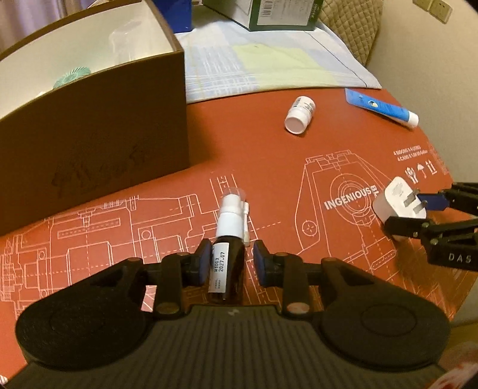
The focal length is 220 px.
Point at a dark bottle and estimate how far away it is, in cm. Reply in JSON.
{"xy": [228, 257], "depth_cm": 13.6}
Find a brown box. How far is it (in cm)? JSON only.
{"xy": [108, 131], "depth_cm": 12.9}
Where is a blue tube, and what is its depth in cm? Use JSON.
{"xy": [397, 114], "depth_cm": 27.7}
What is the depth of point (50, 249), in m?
0.150
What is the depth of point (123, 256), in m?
0.160
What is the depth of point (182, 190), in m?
0.196
